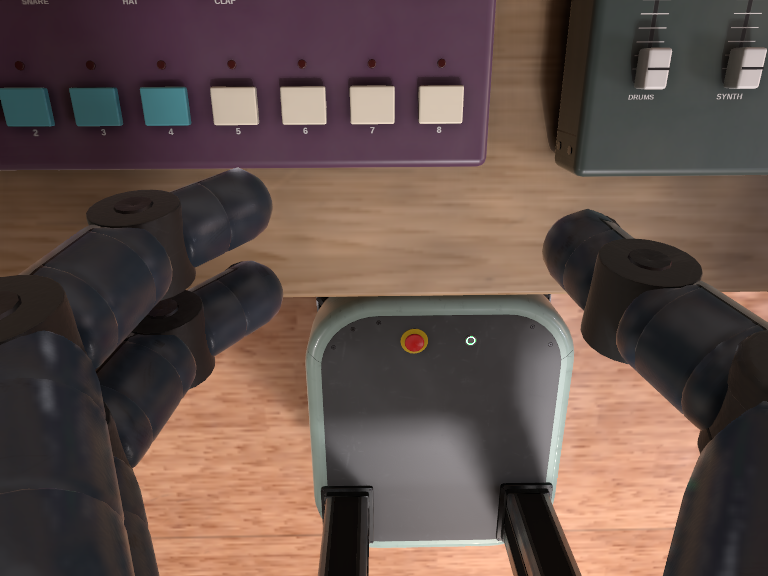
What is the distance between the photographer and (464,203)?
1.102ft

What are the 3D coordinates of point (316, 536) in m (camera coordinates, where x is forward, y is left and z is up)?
(1.454, 0.179, -0.658)

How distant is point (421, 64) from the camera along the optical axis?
26.9 cm

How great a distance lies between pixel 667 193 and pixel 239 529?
1.415 meters

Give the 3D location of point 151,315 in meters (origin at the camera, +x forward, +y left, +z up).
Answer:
(0.110, 0.047, -0.006)

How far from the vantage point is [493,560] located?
1.497 m

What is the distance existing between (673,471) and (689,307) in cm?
154.4

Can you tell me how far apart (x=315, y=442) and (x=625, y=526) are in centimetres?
94.6

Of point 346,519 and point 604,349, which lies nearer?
point 604,349

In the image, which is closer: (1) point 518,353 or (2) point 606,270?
(2) point 606,270

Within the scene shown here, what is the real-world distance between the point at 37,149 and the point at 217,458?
120.4 cm

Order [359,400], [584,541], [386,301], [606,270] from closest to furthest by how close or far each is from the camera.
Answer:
1. [606,270]
2. [386,301]
3. [359,400]
4. [584,541]

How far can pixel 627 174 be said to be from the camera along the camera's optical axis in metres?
0.287

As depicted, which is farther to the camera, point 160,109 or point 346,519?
point 346,519

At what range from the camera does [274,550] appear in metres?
1.470

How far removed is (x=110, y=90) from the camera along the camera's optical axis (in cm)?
26.6

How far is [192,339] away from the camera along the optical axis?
0.111 metres

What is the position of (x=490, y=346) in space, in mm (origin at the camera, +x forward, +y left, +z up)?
(960, -186, -102)

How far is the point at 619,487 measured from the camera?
1.411 metres

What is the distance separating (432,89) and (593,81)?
0.079 m

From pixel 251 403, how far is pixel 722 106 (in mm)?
1189

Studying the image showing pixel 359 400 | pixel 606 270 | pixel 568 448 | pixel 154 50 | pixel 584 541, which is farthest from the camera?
pixel 584 541

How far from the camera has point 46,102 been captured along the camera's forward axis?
26.8cm
